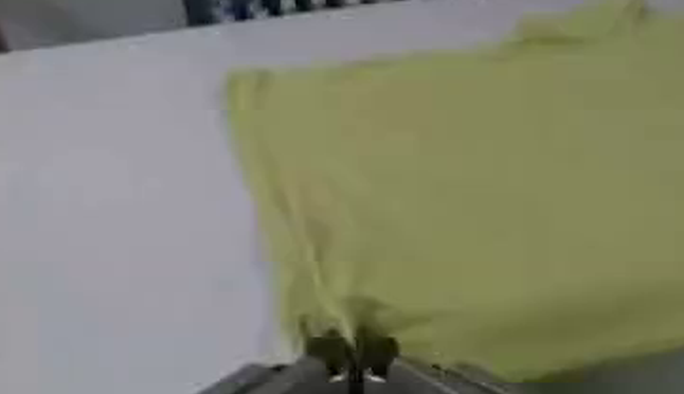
Input: How far is the shirt at (576, 196) away from the point at (105, 120)? Use a full sentence.
Output: The real-world distance between the shirt at (576, 196) and the point at (105, 120) is approximately 14 inches.
Input: The shirt at (576, 196) vs the point at (67, 120): is the first one nearer the camera? (Y/N)
Output: Y
Input: Estimate the real-world distance between the point at (351, 52) and the point at (374, 141). Use a full sentence.
Output: The Euclidean distance from the point at (351, 52) to the point at (374, 141) measures 7 inches.
Input: How much extra depth does the point at (351, 52) have over the point at (150, 241)? Use a full sentence.
Output: Seen from the camera, the point at (351, 52) lies further off than the point at (150, 241) by about 9 inches.
Input: Depth estimate for the point at (105, 120), please. Use a full sentence.
Output: From where the picture was taken, the point at (105, 120) is about 19 inches away.
Input: Of the point at (544, 300) and the point at (643, 48), is the latter farther from the camera? (Y/N)
Output: Y
